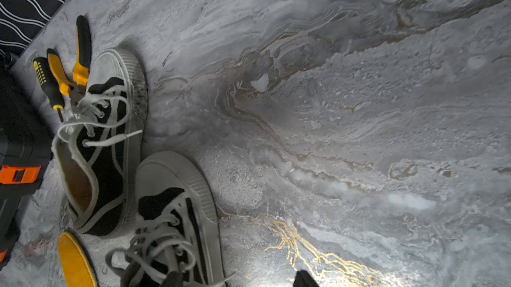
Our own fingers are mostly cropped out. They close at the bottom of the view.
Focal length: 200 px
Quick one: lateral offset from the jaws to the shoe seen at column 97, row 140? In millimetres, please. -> left 196 mm
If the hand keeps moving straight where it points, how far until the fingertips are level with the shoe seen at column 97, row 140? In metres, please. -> roughly 0.202 m
